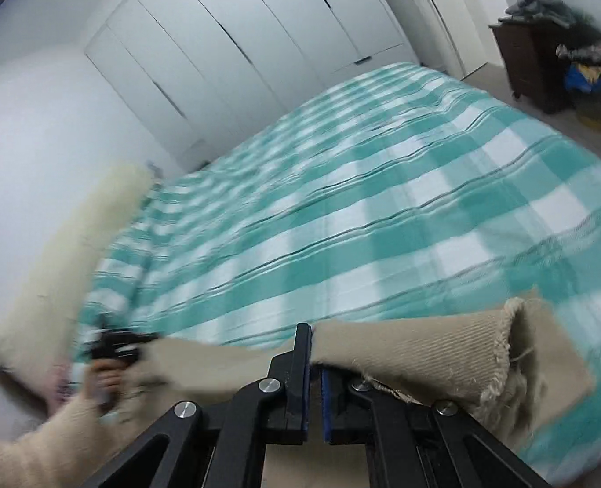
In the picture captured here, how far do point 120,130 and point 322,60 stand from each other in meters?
1.84

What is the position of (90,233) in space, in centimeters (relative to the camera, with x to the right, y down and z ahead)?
(-122.0, -8.5, 122.3)

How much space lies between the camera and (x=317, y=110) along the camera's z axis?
1.27m

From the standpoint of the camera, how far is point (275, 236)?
0.64m

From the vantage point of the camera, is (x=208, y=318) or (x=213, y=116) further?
(x=213, y=116)

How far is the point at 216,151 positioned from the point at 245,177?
1.53 metres

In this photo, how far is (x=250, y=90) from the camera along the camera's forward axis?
2.02m

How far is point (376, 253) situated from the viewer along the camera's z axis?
0.43 m

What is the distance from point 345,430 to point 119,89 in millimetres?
2973

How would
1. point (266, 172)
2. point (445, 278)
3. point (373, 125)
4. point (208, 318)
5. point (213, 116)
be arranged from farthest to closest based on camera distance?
point (213, 116) > point (266, 172) > point (373, 125) > point (208, 318) > point (445, 278)

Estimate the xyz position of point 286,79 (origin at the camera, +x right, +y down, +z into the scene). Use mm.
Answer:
(-128, -1375, 1955)

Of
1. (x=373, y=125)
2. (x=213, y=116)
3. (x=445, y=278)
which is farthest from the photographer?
(x=213, y=116)

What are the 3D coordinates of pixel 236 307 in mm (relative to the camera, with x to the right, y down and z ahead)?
(-135, 132, 549)

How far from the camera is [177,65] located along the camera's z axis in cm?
180.6

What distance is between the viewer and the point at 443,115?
58.1 centimetres

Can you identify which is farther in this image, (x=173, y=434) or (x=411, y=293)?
(x=411, y=293)

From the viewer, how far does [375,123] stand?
770mm

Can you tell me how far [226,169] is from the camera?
1.46 meters

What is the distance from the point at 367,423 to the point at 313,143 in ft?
3.18

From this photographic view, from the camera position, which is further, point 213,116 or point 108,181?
point 213,116

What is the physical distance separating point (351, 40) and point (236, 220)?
1.86 m

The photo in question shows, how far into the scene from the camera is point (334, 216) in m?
0.56

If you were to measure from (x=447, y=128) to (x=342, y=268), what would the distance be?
0.43 metres
